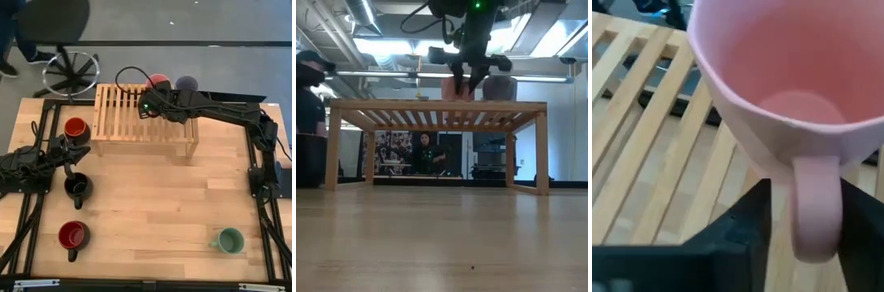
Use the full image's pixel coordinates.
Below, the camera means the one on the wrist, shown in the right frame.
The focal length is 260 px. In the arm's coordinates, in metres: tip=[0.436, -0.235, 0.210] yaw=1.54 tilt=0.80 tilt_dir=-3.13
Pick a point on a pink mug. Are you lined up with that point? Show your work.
Pink mug: at (822, 65)
Going straight down, the gripper lands at: (799, 190)
Offset right in the picture ~ 0.014 m
Offset up in the picture ~ 0.065 m
Picture right, in the arm's axes = (cos(yaw), sin(yaw)) = (cos(1.54), sin(1.54)) = (0.031, 1.000)
Picture up, in the arm's axes = (-sin(yaw), cos(yaw)) = (-1.000, 0.031)
Move = offset right * picture right + offset up * picture up = 0.014 * (0.031, 1.000) + 0.065 * (-1.000, 0.031) = (-0.065, 0.016) m
Goal = tip + move = (0.436, -0.235) + (-0.065, 0.016) = (0.371, -0.219) m
Distance to move = sqrt((-0.065)**2 + 0.016**2) = 0.067 m
Lined up (within 0.02 m)? 0.067 >= 0.02, so no
